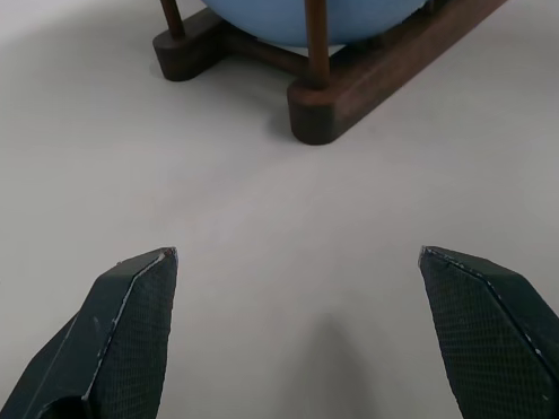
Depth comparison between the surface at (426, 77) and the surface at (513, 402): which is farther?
the surface at (426, 77)
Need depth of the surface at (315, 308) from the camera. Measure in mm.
128 millimeters
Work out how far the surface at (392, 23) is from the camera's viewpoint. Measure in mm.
187 millimeters
